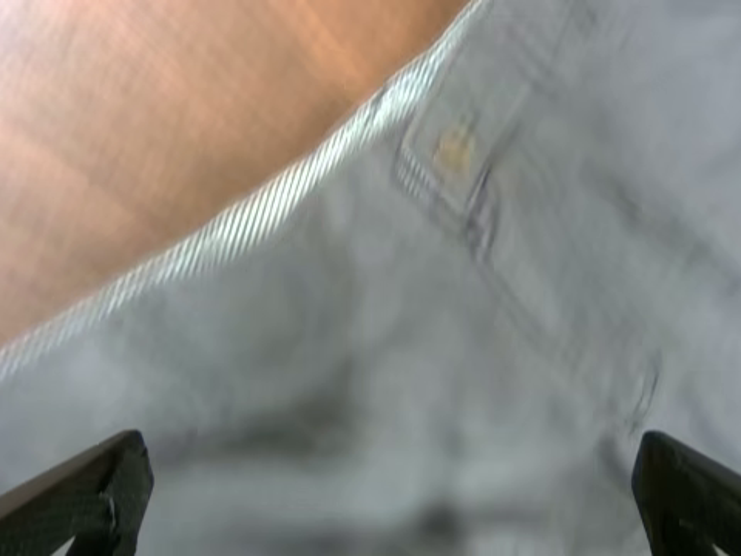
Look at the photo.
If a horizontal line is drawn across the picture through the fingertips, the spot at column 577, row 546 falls below it.
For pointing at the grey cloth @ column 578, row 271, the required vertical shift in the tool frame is down.
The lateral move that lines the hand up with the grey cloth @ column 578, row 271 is 3.5 inches to the right.
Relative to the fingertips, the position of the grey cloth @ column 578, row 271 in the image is higher.
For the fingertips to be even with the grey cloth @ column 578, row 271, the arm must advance 5.8 inches.
